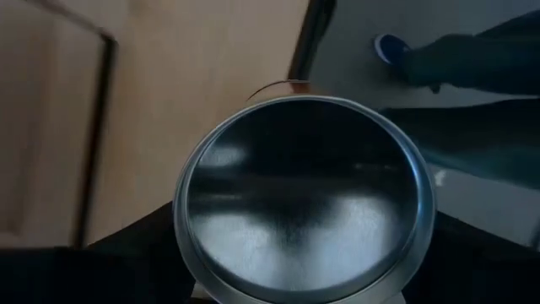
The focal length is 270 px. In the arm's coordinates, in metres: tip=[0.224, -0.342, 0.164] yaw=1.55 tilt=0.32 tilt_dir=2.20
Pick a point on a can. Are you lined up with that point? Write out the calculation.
Can: pixel (305, 198)
Where the gripper would land: (297, 201)
Offset right in the picture ≈ -0.008 m, ignoring height (the point only appears right of the landing spot because of the viewpoint)
Offset up in the picture ≈ 0.011 m
Picture right, in the arm's axes = (cos(yaw), sin(yaw)) = (cos(1.55), sin(1.55)) = (0.021, 1.000)
Picture up, in the arm's axes = (-sin(yaw), cos(yaw)) = (-1.000, 0.021)
Move = offset right × picture right + offset up × picture up = -0.008 × (0.021, 1.000) + 0.011 × (-1.000, 0.021) = (-0.011, -0.008) m
Goal = tip + move = (0.224, -0.342) + (-0.011, -0.008) = (0.213, -0.350) m
Distance to move = √((-0.011)² + (-0.008)²) = 0.014 m
Lined up (within 0.02 m)? 0.014 < 0.02, so yes
